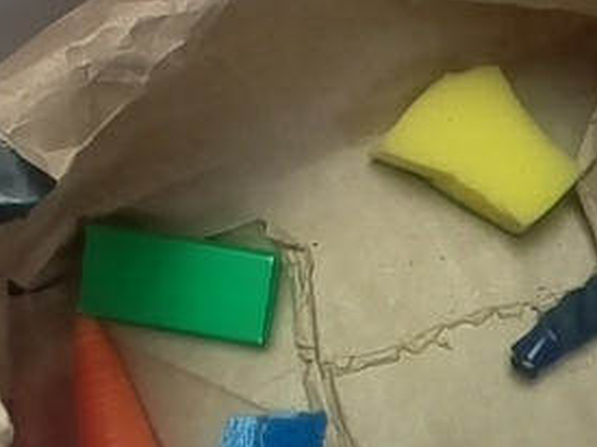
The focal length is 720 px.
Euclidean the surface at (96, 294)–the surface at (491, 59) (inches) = 6
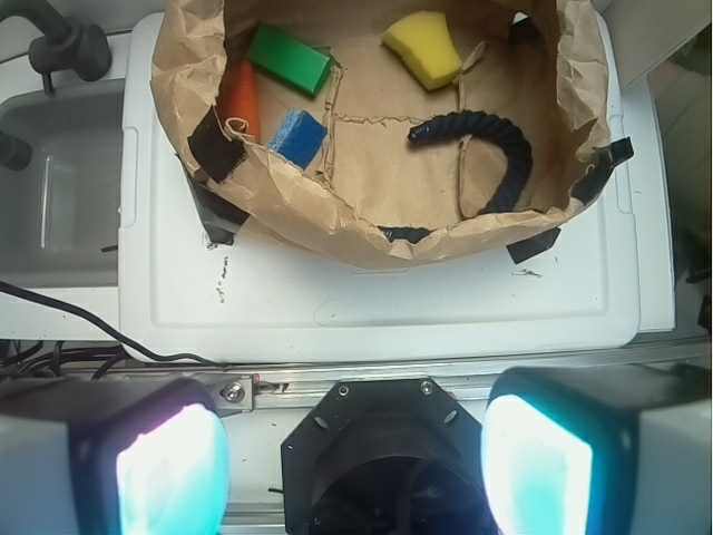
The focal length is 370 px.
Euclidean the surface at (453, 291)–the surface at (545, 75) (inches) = 7
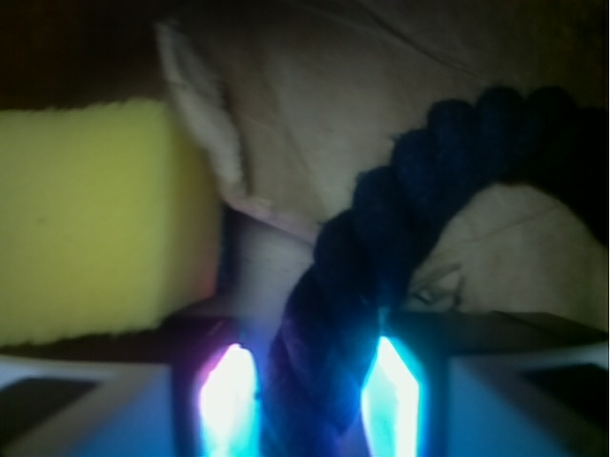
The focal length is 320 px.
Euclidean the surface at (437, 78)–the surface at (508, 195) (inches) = 1
